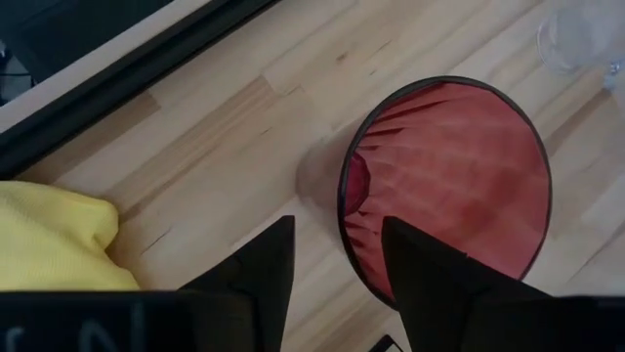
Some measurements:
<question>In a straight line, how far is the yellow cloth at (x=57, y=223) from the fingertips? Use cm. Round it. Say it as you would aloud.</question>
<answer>Nineteen centimetres.</answer>
